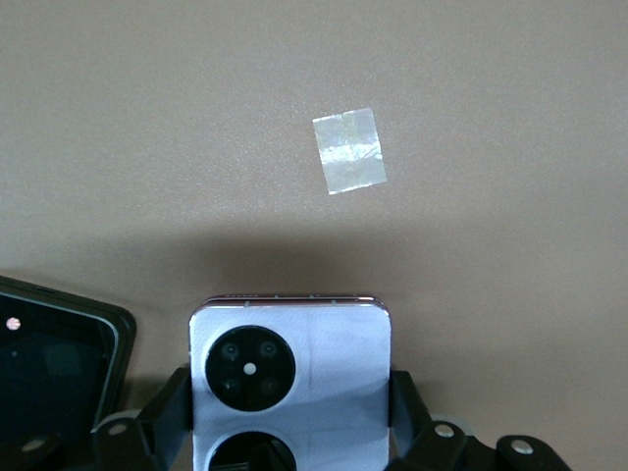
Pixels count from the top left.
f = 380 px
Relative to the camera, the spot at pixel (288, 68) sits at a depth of 145 mm.
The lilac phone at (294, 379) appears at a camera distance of 137 mm.
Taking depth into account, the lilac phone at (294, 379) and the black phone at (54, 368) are 86 mm apart.
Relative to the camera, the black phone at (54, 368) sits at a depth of 134 mm.
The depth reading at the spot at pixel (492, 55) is 149 mm.
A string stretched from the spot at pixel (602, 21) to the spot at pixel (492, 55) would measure 47 mm.
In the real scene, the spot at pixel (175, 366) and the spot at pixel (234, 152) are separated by 88 mm, point to point.
